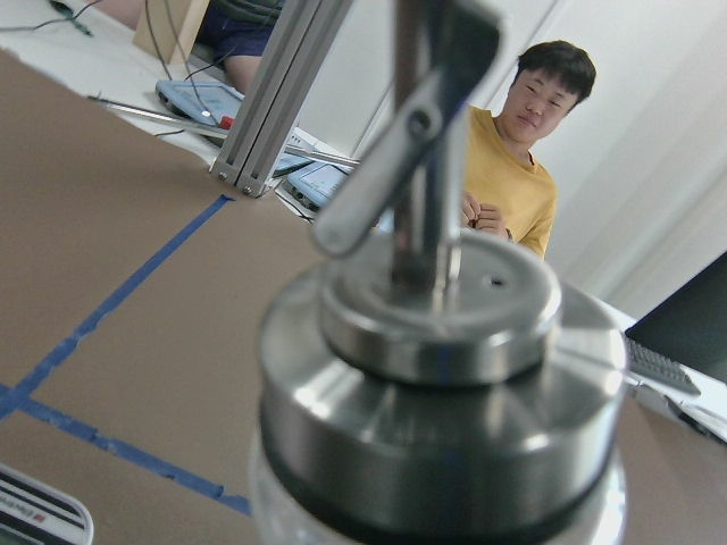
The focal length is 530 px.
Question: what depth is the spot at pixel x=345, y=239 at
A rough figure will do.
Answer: 12 cm

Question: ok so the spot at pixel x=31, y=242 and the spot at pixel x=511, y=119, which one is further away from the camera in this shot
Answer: the spot at pixel x=511, y=119

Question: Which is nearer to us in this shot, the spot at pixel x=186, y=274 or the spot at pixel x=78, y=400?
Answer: the spot at pixel x=78, y=400

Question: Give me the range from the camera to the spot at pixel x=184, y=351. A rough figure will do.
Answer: 39 cm

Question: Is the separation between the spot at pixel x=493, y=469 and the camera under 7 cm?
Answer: no

